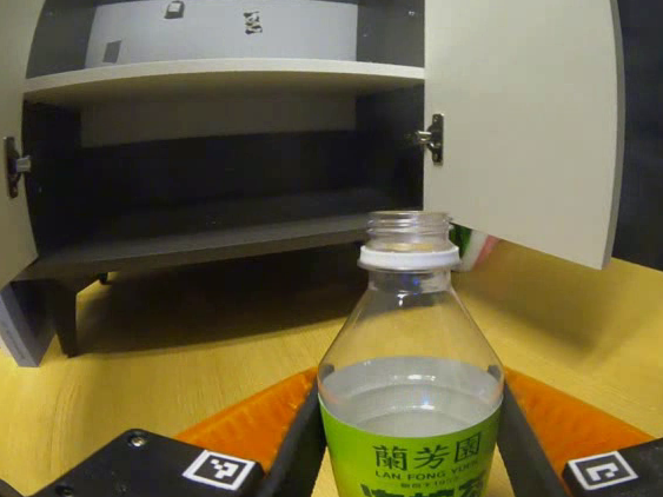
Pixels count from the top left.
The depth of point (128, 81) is 30.2 cm.
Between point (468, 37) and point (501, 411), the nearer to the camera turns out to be point (501, 411).
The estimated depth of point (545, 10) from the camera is 20.5 cm.
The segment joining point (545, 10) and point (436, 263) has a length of 27.5 cm.
